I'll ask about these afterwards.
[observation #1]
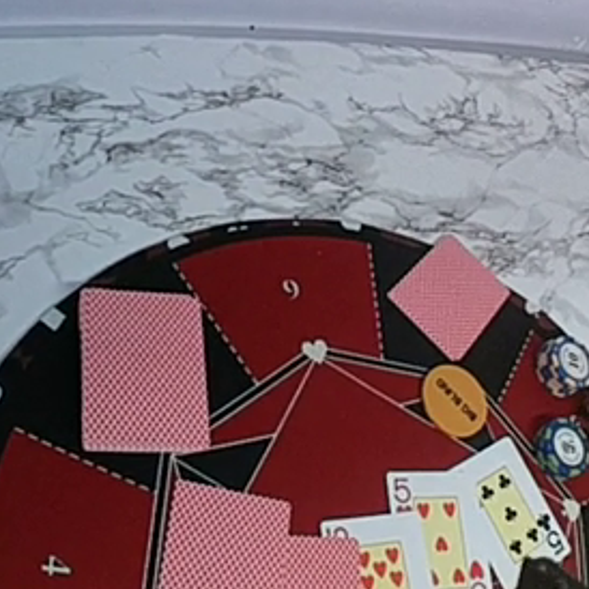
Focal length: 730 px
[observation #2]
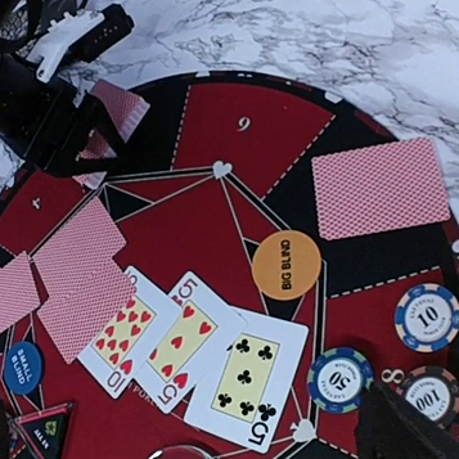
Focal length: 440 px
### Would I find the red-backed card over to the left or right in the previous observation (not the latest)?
Left.

